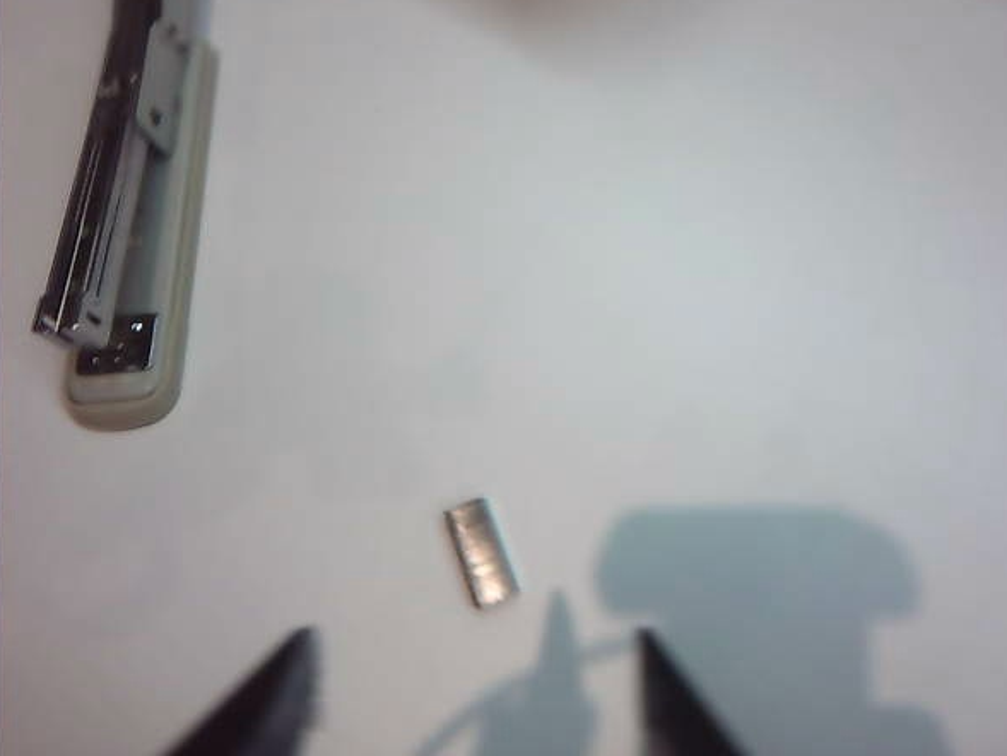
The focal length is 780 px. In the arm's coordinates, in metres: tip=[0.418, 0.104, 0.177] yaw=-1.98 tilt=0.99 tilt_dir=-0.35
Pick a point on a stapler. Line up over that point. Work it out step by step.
Stapler: pixel (115, 301)
Where the gripper would land: (562, 680)
Offset right in the picture: about -0.148 m
Offset up in the picture: about 0.111 m
Picture right, in the arm's axes = (cos(yaw), sin(yaw)) = (cos(-1.98), sin(-1.98)) = (-0.398, -0.917)
Picture up, in the arm's axes = (-sin(yaw), cos(yaw)) = (0.917, -0.398)
Move = offset right * picture right + offset up * picture up = -0.148 * (-0.398, -0.917) + 0.111 * (0.917, -0.398) = (0.161, 0.092) m
Target = tip + move = (0.418, 0.104) + (0.161, 0.092) = (0.579, 0.196) m
Length of the move = sqrt(0.161^2 + 0.092^2) = 0.185 m
Lined up to begin with (within 0.02 m)? 0.185 >= 0.02, so no
